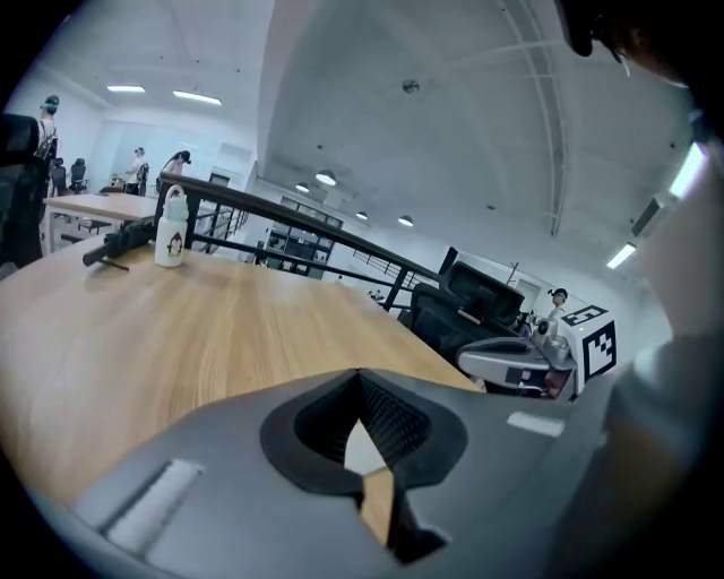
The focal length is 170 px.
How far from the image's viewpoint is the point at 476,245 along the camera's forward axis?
13.923 ft

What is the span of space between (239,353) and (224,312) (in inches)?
4.92

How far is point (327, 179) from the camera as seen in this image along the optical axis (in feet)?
12.688

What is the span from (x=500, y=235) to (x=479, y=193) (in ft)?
4.336

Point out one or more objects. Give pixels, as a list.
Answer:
- white glasses case (362,447)
- bottle (170,226)

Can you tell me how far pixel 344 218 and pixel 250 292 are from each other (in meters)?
6.984

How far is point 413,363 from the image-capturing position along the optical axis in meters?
0.424

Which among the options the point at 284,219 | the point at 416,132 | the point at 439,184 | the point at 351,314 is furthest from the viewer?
the point at 439,184

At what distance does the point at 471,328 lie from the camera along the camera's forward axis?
57.5 cm

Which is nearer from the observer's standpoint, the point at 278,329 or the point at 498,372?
the point at 498,372

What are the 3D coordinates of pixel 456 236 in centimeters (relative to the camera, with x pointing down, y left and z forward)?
(-138.7, -298.1, 464.8)

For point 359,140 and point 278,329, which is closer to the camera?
point 278,329

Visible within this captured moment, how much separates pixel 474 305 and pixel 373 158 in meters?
4.584

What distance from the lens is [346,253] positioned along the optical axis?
22.550ft

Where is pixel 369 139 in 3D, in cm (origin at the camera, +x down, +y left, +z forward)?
(-317.6, -25.9, 312.7)

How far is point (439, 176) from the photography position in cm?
354.3

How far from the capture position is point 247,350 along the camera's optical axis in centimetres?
25.6

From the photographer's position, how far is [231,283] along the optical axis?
1.410 feet
